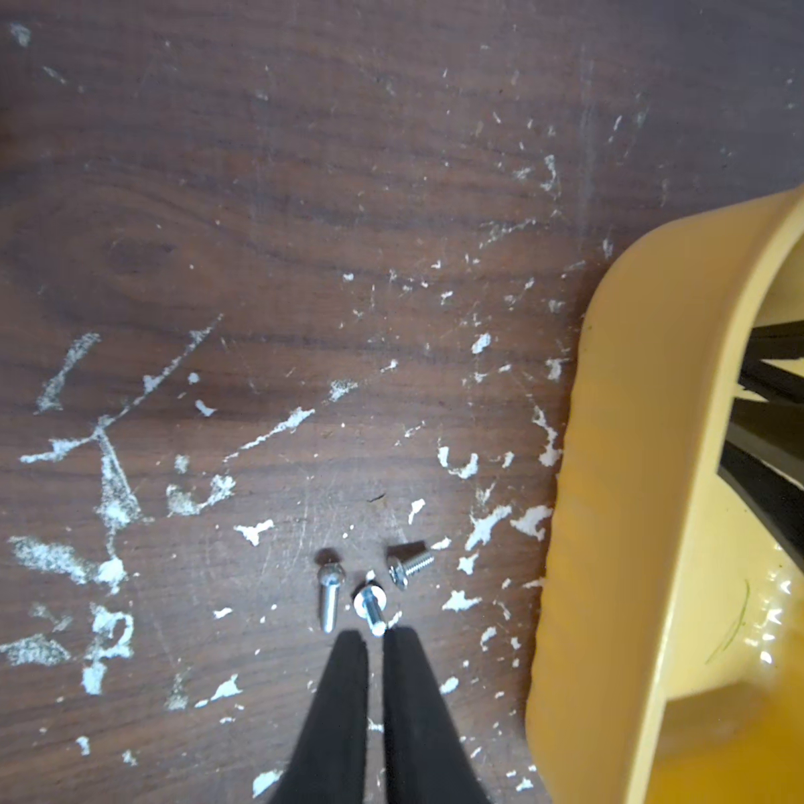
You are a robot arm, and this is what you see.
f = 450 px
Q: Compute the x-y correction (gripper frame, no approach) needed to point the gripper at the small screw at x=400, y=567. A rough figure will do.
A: right by 12 millimeters, down by 36 millimeters
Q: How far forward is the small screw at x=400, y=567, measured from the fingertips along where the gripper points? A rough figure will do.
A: 56 millimeters
